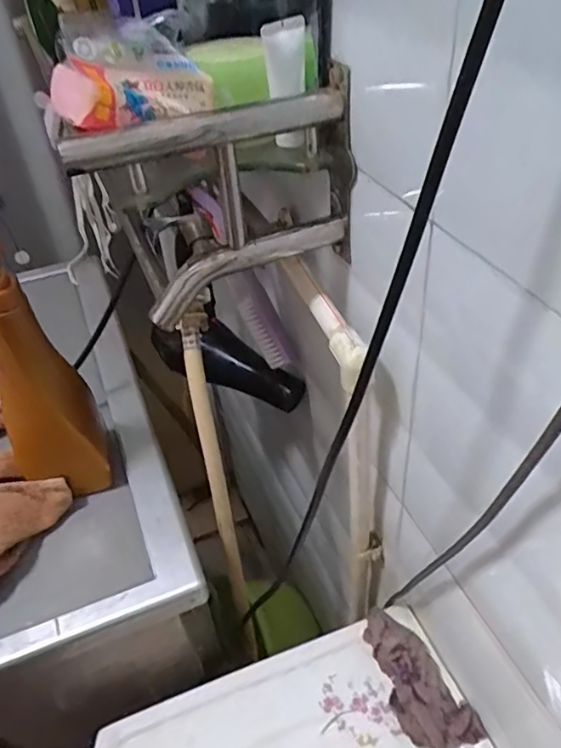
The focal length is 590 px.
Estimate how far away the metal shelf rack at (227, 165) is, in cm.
47.8
